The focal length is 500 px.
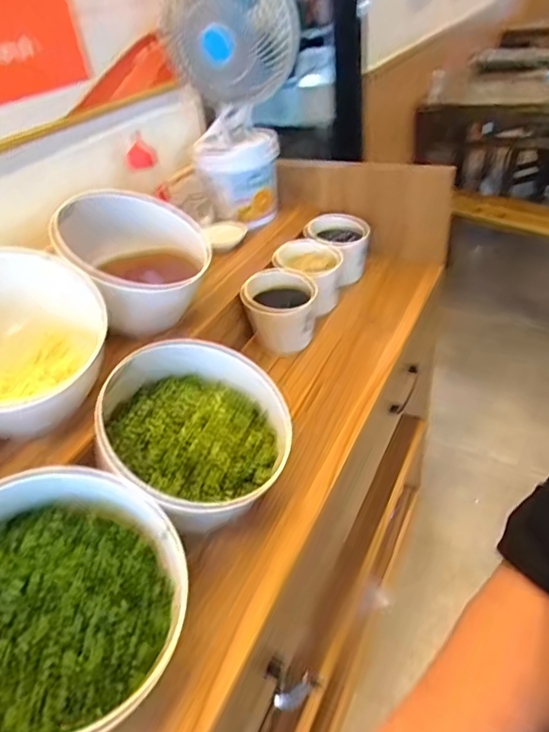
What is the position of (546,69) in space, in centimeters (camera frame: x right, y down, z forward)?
(110.9, -121.1, 206.0)

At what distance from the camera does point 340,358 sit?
0.917 meters

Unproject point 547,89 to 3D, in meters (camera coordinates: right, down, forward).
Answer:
(1.101, -1.117, 2.036)

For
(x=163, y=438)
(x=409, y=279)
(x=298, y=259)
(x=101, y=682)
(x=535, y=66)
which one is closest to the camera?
(x=101, y=682)

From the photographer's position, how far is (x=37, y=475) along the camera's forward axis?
0.461 meters

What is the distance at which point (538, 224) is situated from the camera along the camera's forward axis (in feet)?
6.086

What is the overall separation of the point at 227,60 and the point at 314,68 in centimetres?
138.5

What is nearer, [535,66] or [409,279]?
[409,279]

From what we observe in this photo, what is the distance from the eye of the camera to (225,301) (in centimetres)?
97.0

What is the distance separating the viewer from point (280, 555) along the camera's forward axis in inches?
22.60

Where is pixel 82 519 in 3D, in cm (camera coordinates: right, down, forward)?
(-19.1, 15.3, 50.1)

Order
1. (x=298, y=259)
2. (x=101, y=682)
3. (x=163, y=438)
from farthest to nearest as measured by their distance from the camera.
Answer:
(x=298, y=259), (x=163, y=438), (x=101, y=682)

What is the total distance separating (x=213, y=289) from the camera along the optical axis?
0.952 m

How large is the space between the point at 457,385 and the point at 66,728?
160.4 cm

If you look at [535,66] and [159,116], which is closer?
[159,116]

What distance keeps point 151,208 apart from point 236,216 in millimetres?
248

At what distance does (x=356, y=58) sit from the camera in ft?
6.163

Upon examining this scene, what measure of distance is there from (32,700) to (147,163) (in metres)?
0.724

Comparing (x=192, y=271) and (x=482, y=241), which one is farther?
(x=482, y=241)

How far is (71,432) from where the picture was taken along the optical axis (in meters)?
0.656

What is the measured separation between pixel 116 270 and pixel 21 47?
316 millimetres

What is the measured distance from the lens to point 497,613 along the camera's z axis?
0.901 feet

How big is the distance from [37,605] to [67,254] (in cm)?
40.3
